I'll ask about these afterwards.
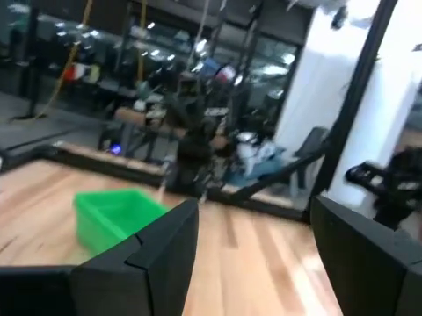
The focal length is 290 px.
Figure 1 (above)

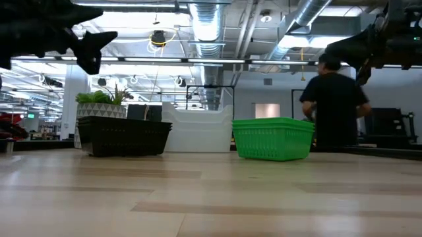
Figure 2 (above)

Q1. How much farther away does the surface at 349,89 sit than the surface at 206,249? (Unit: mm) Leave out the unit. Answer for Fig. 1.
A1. 216

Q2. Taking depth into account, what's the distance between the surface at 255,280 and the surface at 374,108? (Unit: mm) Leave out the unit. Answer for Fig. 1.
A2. 3976

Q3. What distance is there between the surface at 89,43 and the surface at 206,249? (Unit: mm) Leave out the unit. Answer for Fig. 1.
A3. 4150

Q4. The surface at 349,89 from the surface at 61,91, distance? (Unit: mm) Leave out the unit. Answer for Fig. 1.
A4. 4248

